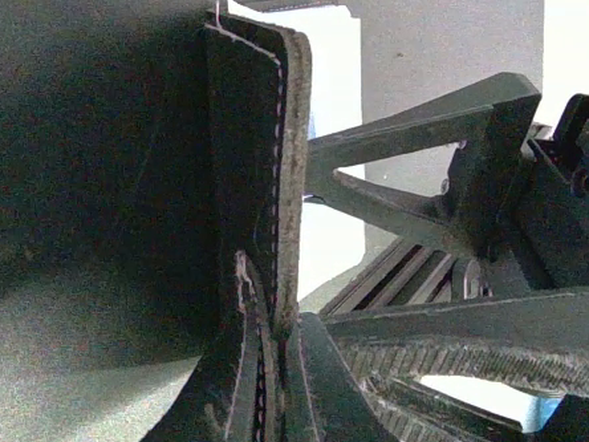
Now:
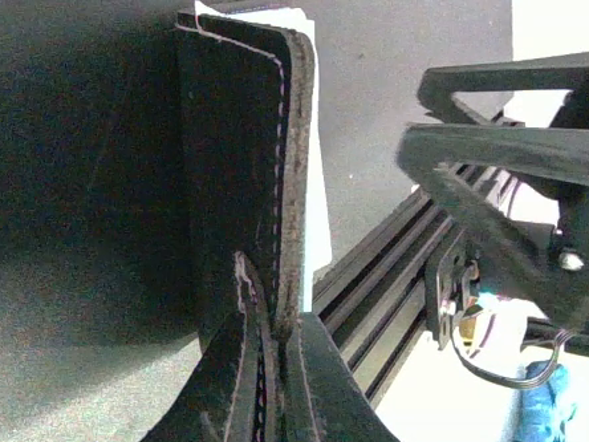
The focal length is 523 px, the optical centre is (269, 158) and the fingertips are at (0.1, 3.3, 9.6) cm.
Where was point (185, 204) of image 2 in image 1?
[214, 205]
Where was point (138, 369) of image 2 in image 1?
[162, 385]
